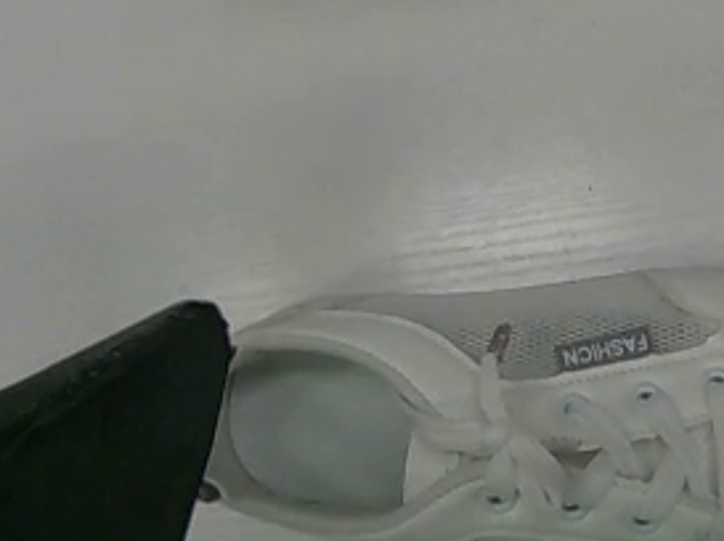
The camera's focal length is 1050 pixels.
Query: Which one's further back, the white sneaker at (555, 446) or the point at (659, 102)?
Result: The point at (659, 102) lies farther out.
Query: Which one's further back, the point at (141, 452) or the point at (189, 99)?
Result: The point at (189, 99) lies farther out.
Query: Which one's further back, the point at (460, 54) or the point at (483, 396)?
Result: The point at (460, 54) lies farther out.
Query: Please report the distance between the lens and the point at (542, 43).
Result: The depth is 351 mm.
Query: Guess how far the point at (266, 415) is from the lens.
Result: Depth: 354 mm.
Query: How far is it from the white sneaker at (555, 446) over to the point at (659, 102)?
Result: Roughly 130 mm in a straight line.
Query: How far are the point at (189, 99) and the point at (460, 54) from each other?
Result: Somewhere around 104 mm.
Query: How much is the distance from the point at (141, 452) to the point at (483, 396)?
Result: The distance is about 158 mm.
